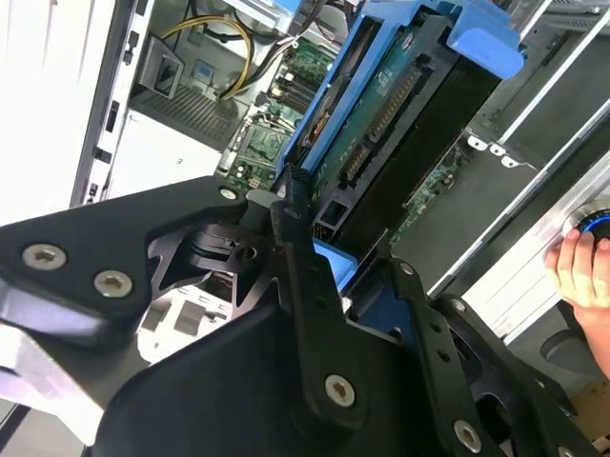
1. Not the pixel distance, the real one: how far is the spot at (524, 87) from the spot at (121, 25)? Reply in plain English.
The direct distance between the spot at (524, 87) and the spot at (121, 25) works out to 40.1 cm.
2. Estimate how far from the lens the spot at (319, 229) is. Reply in plain English.
From the lens, the spot at (319, 229) is about 12.7 cm away.
3. From where this photo was taken, how far away is the spot at (311, 273)? Reply in plain English.
The distance from the camera to the spot at (311, 273) is 8.8 cm.
4. What is the distance between the camera and the spot at (603, 185)? Reply in plain English.
The spot at (603, 185) lies at roughly 48.3 cm from the camera.
5. Which would the camera see as farther away: the spot at (524, 87) or the spot at (493, 298)? Reply in plain English.
Of the spot at (524, 87) and the spot at (493, 298), the one with the larger depth is the spot at (493, 298).
6. Where along the depth axis is the spot at (121, 25), counting from the camera? Reply in plain English.
From the lens, the spot at (121, 25) is about 25.4 cm away.
